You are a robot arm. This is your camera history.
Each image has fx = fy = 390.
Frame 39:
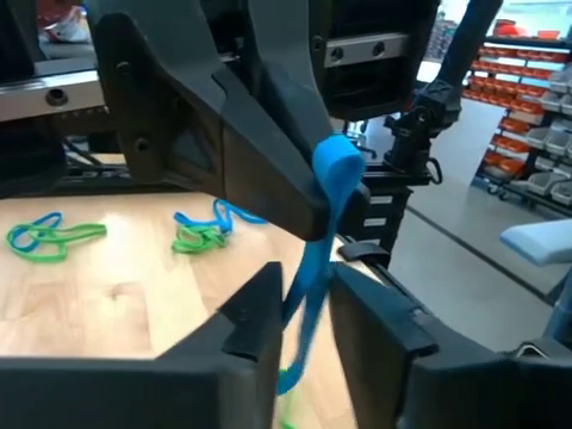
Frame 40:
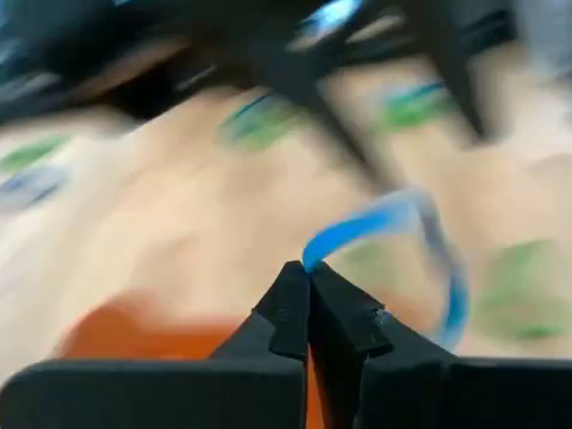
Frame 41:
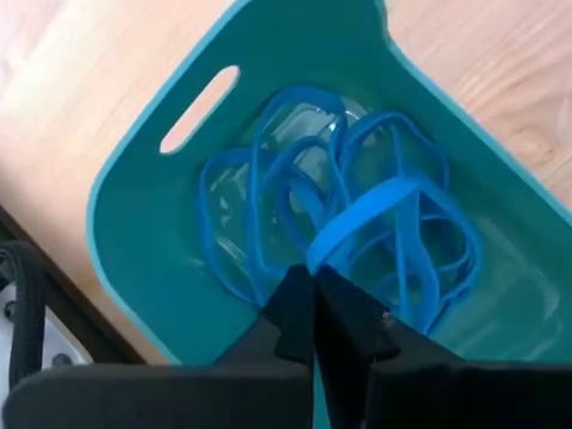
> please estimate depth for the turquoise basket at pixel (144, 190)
120 mm
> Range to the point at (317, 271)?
99 mm
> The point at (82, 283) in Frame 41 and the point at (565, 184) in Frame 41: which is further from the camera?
the point at (82, 283) in Frame 41
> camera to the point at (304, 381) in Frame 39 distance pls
269 mm
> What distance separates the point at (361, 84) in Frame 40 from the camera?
471 mm
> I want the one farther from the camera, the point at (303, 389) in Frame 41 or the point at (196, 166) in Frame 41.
the point at (196, 166) in Frame 41
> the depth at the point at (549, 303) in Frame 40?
220 mm
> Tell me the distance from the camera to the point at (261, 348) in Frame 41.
60 mm
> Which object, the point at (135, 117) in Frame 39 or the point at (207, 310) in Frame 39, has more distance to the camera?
the point at (207, 310) in Frame 39
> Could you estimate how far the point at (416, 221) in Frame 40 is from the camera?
284 mm
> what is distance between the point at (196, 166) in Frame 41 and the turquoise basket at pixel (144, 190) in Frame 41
24 mm
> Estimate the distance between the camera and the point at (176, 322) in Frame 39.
306 mm
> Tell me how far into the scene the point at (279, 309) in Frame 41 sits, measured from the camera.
75 mm
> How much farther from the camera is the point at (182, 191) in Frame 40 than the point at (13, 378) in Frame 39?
319 mm
